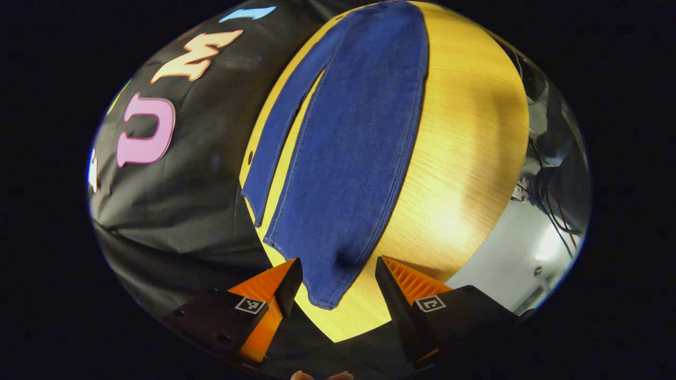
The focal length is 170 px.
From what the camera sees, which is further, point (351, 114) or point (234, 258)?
point (234, 258)

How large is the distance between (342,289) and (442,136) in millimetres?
201

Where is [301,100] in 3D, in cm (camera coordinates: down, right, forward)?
(-21.2, -7.3, 28.5)

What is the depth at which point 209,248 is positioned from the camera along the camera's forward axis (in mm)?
645

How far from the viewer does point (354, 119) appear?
0.574 ft

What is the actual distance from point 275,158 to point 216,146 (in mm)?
442

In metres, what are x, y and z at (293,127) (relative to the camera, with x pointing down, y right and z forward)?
(-0.144, -0.086, 0.298)

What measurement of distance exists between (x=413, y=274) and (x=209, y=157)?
2.498 feet

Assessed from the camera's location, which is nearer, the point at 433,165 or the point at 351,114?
the point at 433,165

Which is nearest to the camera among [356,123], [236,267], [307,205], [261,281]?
[261,281]

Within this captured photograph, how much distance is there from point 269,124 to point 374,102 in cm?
34.5

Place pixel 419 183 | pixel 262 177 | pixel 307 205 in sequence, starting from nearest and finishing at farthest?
pixel 419 183 → pixel 307 205 → pixel 262 177

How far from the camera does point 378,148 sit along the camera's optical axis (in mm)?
151

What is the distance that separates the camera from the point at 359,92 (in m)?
0.17

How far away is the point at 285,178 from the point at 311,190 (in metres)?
0.08

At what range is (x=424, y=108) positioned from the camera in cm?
11.8

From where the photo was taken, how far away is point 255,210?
1.267ft

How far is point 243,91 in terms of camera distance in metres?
0.47

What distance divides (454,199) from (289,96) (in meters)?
0.41

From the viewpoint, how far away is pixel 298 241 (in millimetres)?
232

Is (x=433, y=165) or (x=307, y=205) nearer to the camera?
(x=433, y=165)

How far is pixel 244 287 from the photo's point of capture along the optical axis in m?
0.08

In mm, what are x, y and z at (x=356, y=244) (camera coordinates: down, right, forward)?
(57, 19, 160)
